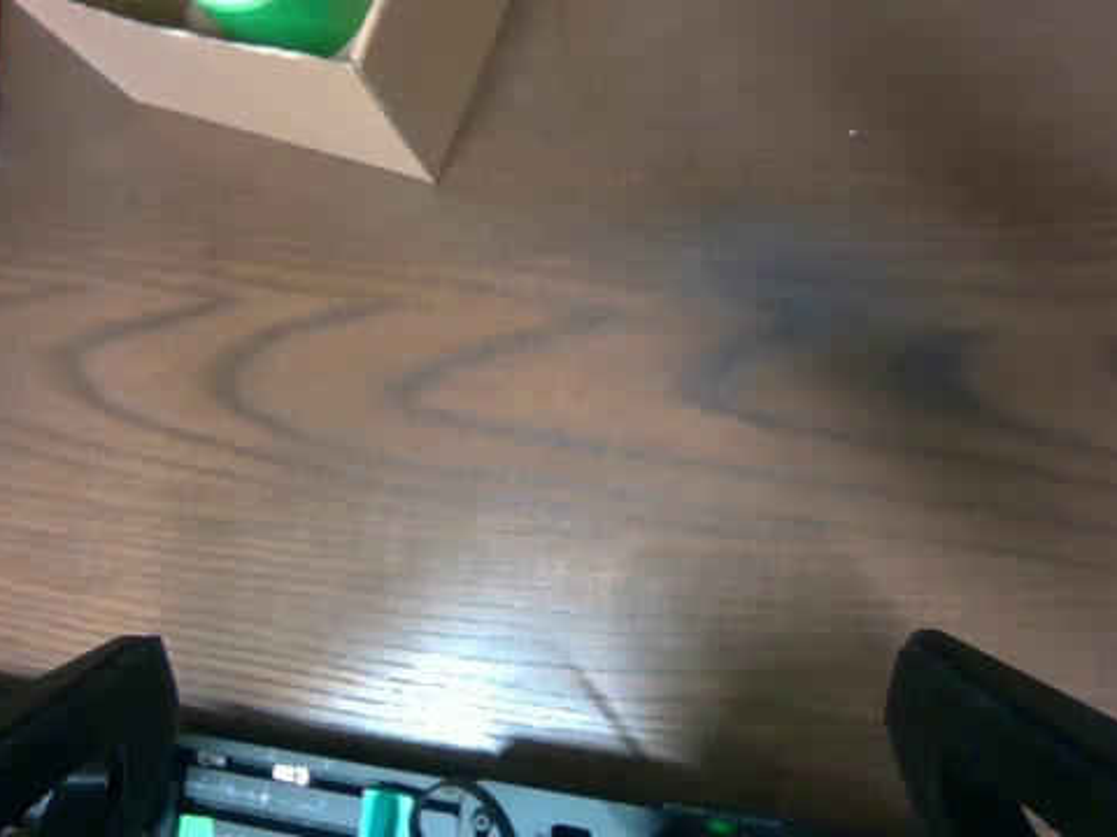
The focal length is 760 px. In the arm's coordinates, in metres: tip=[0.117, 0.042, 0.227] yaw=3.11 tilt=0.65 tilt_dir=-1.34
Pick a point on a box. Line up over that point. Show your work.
Box: pixel (364, 105)
Where the gripper would land: (632, 603)
Offset right in the image ≈ -0.100 m
Offset up in the image ≈ 0.198 m
Image right, in the arm's axes = (cos(yaw), sin(yaw)) = (cos(3.11), sin(3.11)) = (-1.000, 0.032)
Image up, in the arm's axes = (-sin(yaw), cos(yaw)) = (-0.032, -1.000)
Move = offset right × image right + offset up × image up = -0.100 × (-1.000, 0.032) + 0.198 × (-0.032, -1.000) = (0.094, -0.201) m
New position = tip + move = (0.117, 0.042) + (0.094, -0.201) = (0.211, -0.159) m
Distance to move = √(0.094² + (-0.201)²) = 0.222 m
Lined up already (within 0.02 m)? 0.222 ≥ 0.02, so no
